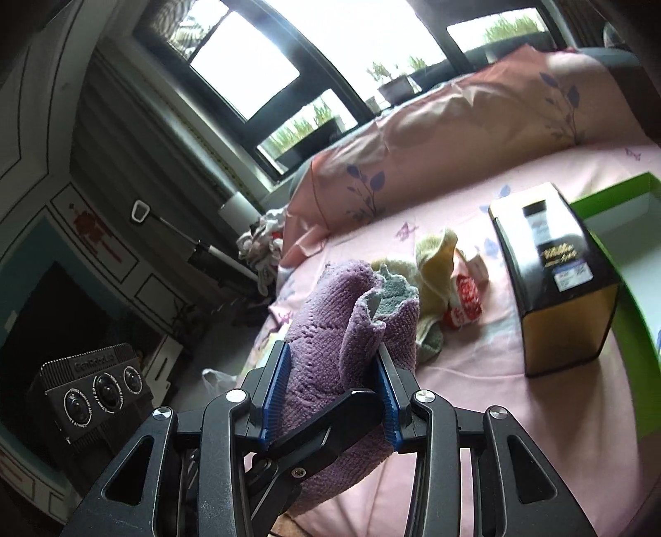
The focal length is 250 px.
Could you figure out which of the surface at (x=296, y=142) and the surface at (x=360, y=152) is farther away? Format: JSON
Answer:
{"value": "surface at (x=296, y=142)"}
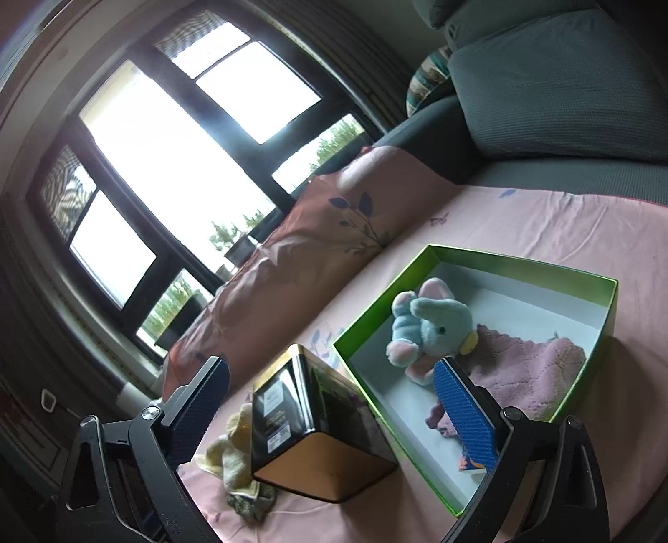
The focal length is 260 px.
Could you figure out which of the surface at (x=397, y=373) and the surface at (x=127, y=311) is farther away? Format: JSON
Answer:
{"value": "surface at (x=127, y=311)"}
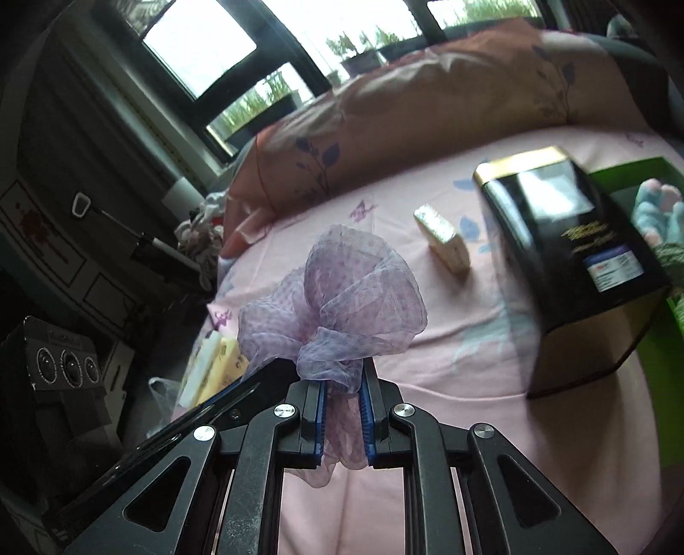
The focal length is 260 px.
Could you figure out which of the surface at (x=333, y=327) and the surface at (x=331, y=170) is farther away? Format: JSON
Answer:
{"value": "surface at (x=331, y=170)"}
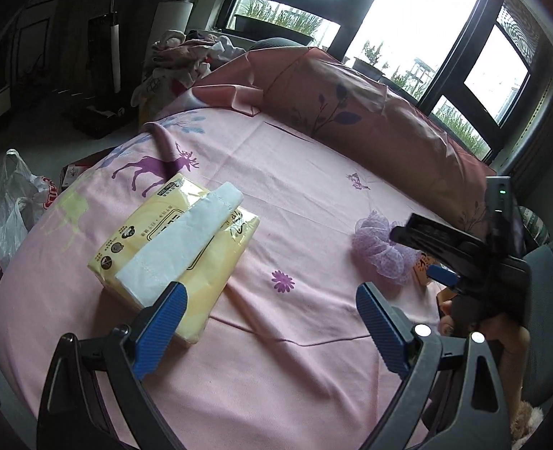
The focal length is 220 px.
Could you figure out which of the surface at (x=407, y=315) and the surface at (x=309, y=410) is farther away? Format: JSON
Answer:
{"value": "surface at (x=407, y=315)"}
